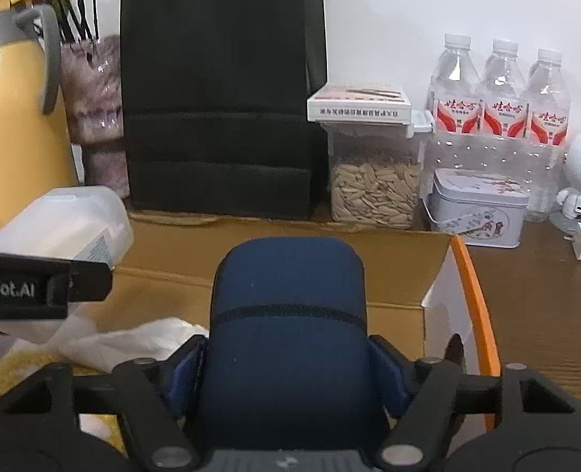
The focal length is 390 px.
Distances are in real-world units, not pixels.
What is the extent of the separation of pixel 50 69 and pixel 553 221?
640 mm

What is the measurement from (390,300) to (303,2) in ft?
0.988

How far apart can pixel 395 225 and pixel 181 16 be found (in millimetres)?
352

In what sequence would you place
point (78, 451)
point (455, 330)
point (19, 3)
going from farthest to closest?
point (19, 3), point (455, 330), point (78, 451)

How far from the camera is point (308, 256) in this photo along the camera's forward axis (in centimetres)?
15.1

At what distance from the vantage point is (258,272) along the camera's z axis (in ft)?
0.475

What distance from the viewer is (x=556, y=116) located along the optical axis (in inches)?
15.25

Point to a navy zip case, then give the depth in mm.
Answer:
(290, 331), 123 mm

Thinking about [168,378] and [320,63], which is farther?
[320,63]

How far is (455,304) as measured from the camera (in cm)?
23.1

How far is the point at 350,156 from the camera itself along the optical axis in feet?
1.366

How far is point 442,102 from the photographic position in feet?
1.399

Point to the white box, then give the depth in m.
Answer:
(63, 230), 0.173 m

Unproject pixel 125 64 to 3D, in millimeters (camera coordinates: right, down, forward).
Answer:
(-213, -223, 445)

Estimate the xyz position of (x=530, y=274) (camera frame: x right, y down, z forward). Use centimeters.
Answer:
(24.3, 3.8, 34.6)

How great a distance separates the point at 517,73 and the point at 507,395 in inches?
18.51

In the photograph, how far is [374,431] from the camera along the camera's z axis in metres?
0.101

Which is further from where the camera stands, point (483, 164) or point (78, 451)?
point (483, 164)

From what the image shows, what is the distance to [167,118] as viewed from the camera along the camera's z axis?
461 mm
